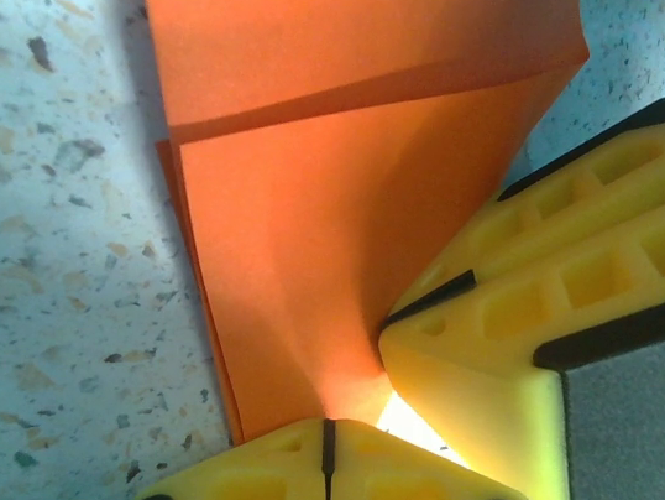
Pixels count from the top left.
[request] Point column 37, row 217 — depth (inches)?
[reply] Looks like 2.3 in.
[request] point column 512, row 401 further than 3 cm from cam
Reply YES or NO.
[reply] YES.
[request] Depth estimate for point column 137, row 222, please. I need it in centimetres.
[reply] Approximately 6.7 cm.
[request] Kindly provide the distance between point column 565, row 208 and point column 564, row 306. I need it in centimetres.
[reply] That's roughly 2.5 cm.
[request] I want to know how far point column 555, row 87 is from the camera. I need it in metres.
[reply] It's 0.112 m away.
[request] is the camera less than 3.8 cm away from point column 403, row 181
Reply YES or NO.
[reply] NO.
